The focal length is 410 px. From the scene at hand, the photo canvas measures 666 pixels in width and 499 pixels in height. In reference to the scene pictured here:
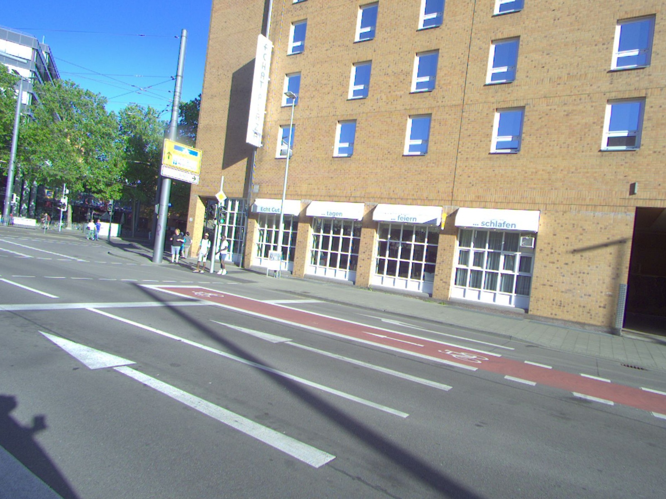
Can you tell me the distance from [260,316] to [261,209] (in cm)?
1371

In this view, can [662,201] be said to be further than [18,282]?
Yes

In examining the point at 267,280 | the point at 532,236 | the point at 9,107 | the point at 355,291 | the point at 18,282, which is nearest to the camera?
the point at 18,282

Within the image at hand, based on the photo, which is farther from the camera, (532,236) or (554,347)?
(532,236)

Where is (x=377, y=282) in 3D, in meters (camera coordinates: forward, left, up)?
(19.16, -2.09, -1.50)

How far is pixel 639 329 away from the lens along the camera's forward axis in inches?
591

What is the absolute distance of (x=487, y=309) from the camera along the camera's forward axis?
1599cm

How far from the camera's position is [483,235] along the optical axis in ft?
54.9

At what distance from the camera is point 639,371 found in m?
8.71

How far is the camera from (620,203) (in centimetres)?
1382

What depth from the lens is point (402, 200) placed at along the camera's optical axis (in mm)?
18451

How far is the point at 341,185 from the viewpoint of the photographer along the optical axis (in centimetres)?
2035

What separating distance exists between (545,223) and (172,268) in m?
16.5

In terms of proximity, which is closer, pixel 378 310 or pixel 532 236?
pixel 378 310

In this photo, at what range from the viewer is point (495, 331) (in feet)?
38.3

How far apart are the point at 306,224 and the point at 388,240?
14.5 feet

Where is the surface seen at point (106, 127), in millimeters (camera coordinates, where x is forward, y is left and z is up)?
(63799, 33779, 17520)

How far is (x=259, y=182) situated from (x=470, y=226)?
12.3m

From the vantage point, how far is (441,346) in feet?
28.4

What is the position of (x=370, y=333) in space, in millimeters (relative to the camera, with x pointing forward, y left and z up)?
(9067, -832, -1797)

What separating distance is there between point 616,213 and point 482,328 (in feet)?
22.1

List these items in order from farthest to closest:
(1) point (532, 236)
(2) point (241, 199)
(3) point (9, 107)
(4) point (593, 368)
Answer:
(3) point (9, 107), (2) point (241, 199), (1) point (532, 236), (4) point (593, 368)

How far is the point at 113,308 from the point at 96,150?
62.3 meters
